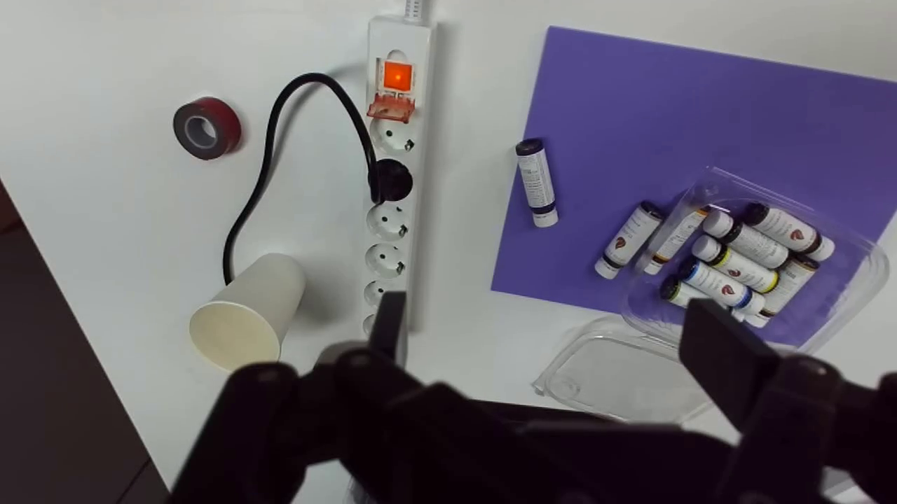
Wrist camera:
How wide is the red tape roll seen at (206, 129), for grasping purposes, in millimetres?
About 57mm
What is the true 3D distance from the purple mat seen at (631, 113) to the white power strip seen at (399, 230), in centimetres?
About 22.9cm
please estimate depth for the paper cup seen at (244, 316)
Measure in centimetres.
About 45.9cm
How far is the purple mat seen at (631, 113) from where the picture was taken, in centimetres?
About 43.1cm
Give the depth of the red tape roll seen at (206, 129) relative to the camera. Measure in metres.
About 0.469m
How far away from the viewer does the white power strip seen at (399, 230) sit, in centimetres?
About 48.8cm
